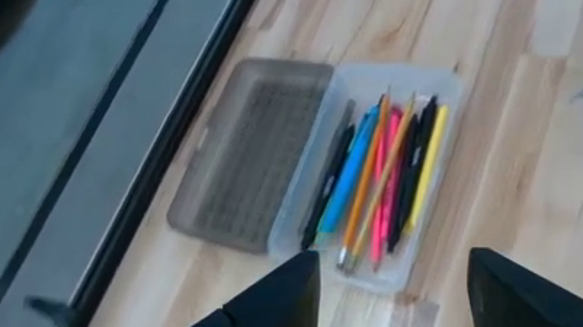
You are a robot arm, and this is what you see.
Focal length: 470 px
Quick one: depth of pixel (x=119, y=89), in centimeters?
It's 217.7 centimeters away.
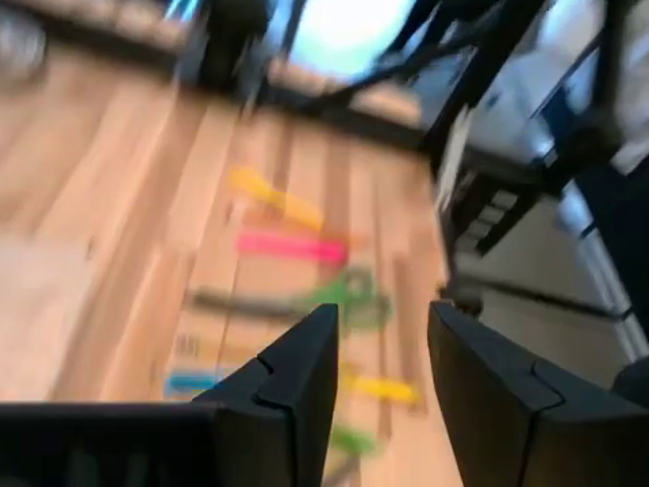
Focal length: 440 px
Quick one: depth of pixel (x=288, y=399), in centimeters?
It's 6.2 centimeters away.
